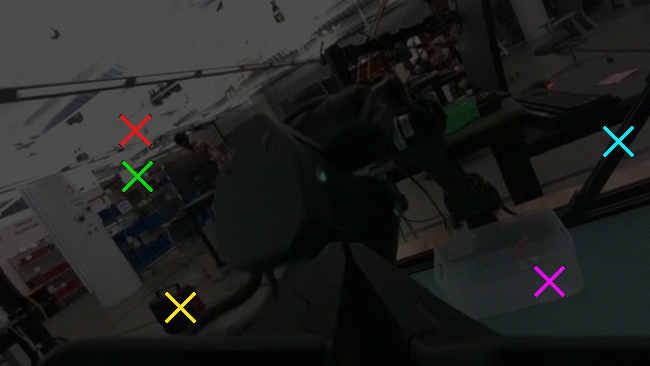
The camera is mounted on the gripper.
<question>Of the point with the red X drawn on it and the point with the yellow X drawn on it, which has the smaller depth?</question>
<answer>The point with the yellow X drawn on it</answer>
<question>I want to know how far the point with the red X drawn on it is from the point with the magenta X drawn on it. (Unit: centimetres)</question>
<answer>546 centimeters</answer>
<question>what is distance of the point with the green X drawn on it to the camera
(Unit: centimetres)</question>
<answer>516 centimeters</answer>
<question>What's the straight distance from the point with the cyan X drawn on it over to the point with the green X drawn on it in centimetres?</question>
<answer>551 centimeters</answer>
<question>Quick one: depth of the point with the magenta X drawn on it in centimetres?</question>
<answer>53 centimeters</answer>
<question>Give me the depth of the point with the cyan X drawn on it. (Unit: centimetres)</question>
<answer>61 centimeters</answer>
